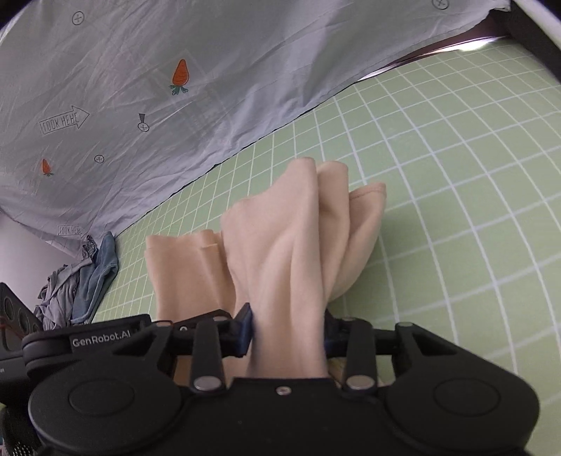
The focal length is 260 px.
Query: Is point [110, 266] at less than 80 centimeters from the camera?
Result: yes
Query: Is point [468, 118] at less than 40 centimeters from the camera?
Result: yes
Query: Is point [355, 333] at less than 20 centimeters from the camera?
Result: yes
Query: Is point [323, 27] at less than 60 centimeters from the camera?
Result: yes
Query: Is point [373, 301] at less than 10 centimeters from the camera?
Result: no
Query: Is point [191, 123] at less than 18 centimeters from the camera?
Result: no
